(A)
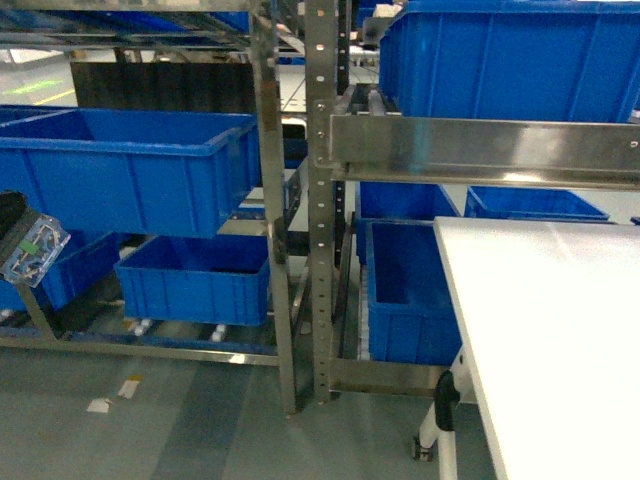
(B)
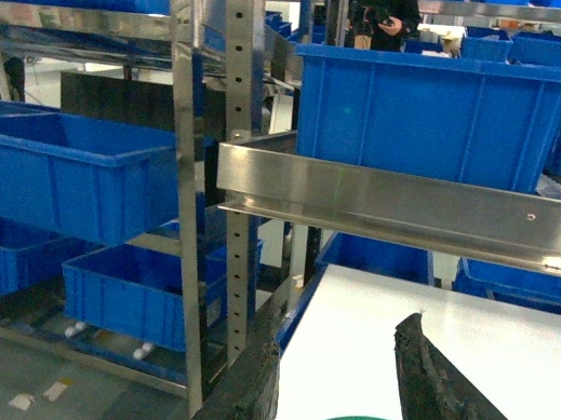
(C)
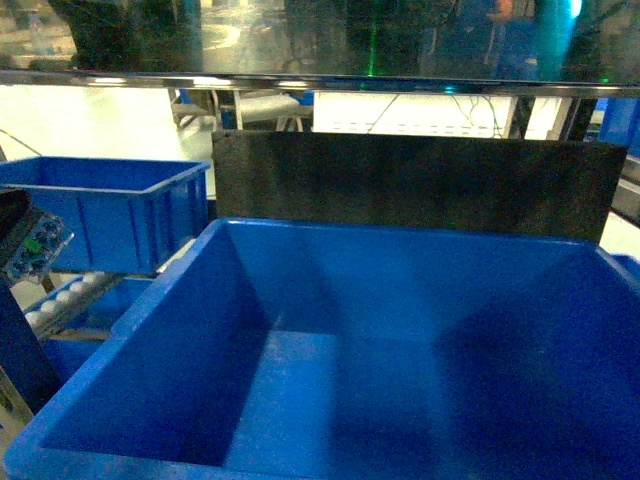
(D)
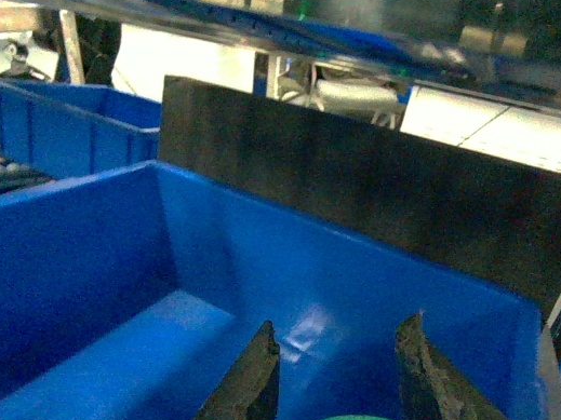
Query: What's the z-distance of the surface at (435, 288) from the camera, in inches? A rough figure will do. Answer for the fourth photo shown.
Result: Roughly 16 in.
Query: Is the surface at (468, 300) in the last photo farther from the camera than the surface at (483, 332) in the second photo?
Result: No.
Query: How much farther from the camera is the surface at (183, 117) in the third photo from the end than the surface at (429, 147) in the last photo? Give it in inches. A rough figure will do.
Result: 14 in.
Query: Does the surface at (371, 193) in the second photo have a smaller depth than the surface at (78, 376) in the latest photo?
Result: No.
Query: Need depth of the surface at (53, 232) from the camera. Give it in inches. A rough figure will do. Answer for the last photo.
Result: Roughly 18 in.
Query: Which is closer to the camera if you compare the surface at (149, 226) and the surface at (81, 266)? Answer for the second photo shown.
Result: The surface at (149, 226).
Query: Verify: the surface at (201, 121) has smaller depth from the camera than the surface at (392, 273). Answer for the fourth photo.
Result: No.
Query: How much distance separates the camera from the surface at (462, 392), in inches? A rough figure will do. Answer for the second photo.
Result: Roughly 3 in.
